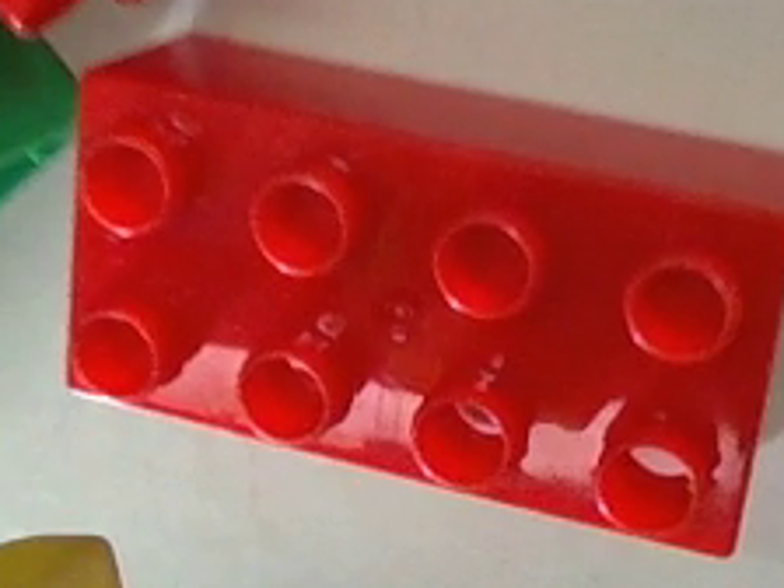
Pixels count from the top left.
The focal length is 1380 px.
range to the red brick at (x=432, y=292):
115 mm.
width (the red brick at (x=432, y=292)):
34 mm.
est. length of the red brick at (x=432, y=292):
61 mm.
